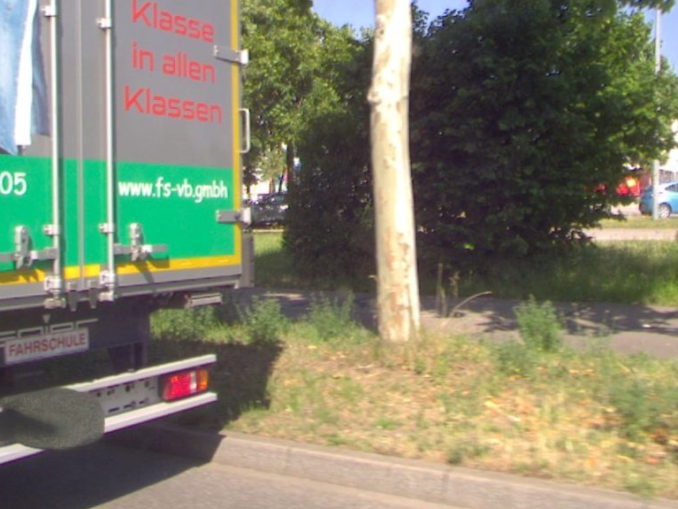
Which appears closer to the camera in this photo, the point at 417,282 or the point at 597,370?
the point at 417,282

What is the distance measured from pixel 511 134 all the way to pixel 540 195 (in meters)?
1.10

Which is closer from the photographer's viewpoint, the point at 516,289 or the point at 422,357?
the point at 422,357

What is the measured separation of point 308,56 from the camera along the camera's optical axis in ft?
79.1

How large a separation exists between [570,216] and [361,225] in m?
3.63

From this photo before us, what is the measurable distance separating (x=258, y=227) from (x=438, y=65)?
8.63 metres

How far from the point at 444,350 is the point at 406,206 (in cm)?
114

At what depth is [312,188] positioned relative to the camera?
595 inches

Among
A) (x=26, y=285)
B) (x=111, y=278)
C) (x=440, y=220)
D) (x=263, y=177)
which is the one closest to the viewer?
(x=26, y=285)

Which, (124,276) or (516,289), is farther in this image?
(516,289)

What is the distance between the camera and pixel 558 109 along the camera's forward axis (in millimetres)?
13716

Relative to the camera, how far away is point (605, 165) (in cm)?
1474

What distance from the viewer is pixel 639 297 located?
39.4 ft

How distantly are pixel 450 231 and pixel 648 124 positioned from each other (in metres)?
3.56

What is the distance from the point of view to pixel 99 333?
4.22 m

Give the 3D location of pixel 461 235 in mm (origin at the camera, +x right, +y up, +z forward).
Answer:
(1924, 297, 13706)

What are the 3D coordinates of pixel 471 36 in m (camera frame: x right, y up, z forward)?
(1.90, 3.01, 12.38)

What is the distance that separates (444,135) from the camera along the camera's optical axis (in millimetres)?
12910

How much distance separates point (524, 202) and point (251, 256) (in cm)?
1057

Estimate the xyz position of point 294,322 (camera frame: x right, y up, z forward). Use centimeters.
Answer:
(-53, -76, 1020)

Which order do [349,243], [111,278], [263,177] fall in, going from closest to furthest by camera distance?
[111,278], [263,177], [349,243]

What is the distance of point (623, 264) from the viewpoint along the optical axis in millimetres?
14065

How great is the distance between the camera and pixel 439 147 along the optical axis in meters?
13.3
